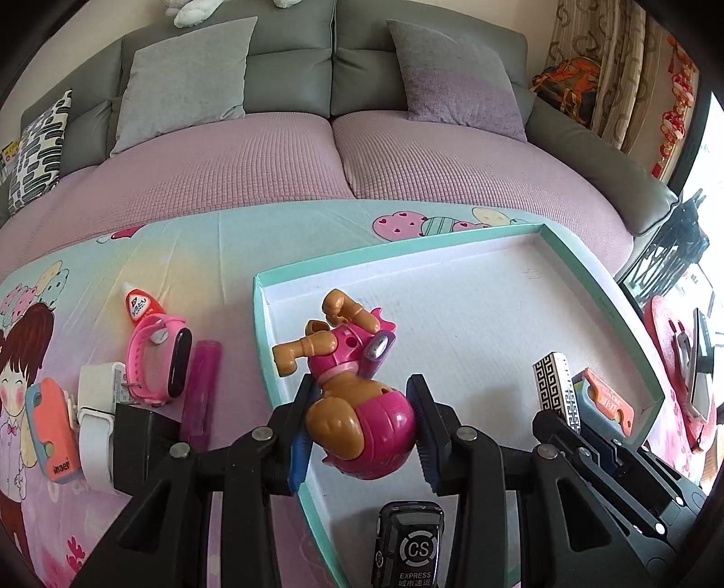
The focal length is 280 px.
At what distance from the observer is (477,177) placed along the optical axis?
1.254 ft

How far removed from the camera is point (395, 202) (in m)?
0.298

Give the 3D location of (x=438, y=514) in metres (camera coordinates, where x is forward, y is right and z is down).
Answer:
(0.103, 0.037, 0.097)

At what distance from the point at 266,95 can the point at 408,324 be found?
76.6 centimetres

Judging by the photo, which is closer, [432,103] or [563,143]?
[432,103]

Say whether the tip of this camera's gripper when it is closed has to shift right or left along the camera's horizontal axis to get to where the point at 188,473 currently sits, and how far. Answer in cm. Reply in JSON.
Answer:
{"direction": "left", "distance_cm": 4.8}

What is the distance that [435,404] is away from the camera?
0.095 metres

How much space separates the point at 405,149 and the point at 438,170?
0.082m

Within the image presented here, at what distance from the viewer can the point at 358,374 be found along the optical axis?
0.346ft

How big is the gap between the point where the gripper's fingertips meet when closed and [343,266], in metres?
0.093

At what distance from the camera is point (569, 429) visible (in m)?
0.108

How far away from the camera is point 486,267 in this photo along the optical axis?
0.233 m

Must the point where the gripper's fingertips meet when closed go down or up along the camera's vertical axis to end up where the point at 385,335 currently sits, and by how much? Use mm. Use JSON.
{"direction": "up", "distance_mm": 25}

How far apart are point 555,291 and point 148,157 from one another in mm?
709

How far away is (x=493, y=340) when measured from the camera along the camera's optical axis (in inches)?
7.37

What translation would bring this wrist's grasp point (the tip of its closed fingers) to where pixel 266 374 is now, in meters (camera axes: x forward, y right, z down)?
(0.004, -0.048, -0.003)

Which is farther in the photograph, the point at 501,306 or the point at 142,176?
the point at 142,176

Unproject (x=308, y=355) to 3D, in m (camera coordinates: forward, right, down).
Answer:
(0.104, -0.020, 0.017)

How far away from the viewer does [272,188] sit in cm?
32.7

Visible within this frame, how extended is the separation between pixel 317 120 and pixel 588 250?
68.4 cm

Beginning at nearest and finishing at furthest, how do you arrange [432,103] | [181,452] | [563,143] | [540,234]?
[181,452] < [540,234] < [432,103] < [563,143]

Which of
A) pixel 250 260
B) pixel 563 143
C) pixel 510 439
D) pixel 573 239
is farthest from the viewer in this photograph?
pixel 563 143

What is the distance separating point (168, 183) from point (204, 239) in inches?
7.81

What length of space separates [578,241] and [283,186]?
43.8 cm

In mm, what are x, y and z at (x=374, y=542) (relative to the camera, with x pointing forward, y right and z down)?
(109, 7, 121)

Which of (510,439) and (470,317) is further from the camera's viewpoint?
(470,317)

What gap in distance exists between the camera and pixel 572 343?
7.44 inches
